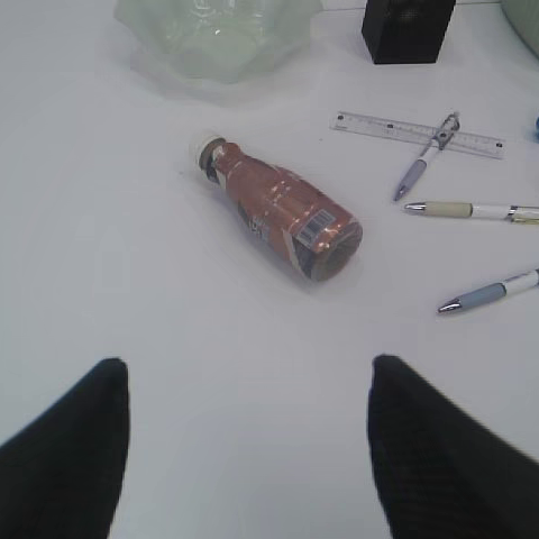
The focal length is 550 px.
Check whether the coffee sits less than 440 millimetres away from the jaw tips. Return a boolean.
True
